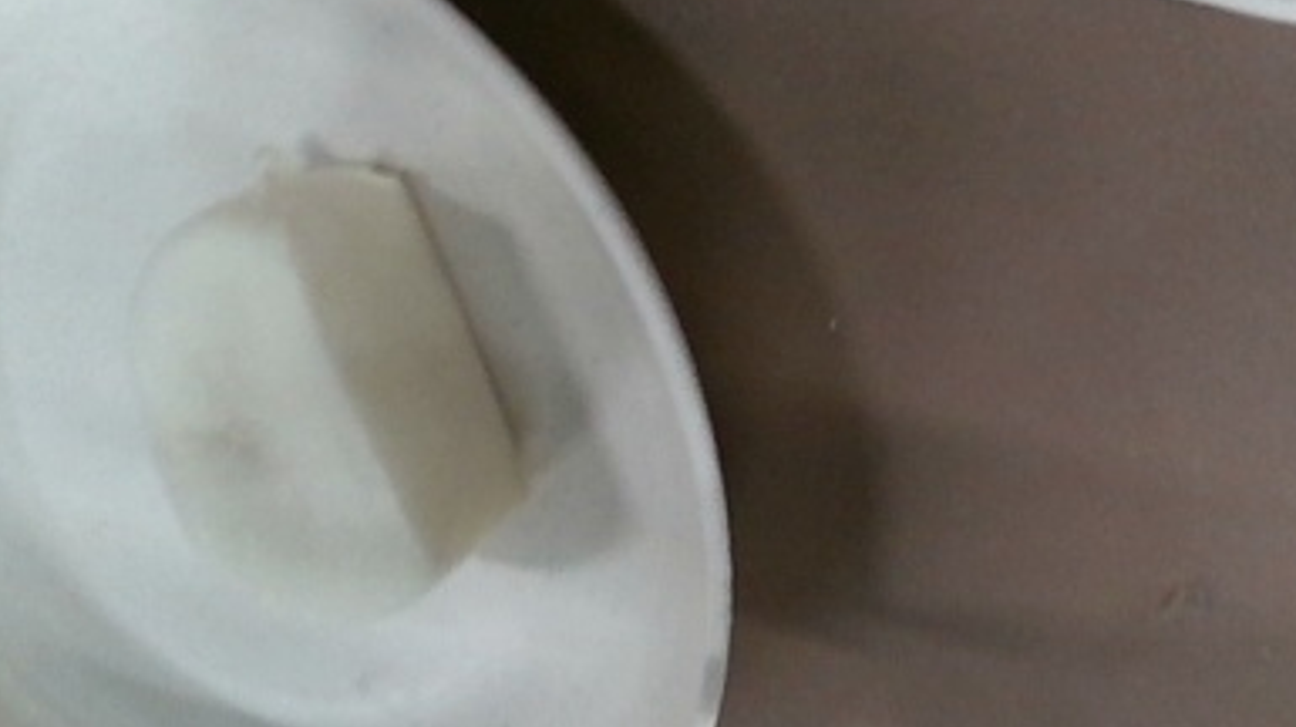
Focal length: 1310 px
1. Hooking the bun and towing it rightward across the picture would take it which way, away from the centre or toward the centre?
toward the centre
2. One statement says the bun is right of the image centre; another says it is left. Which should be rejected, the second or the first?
the first
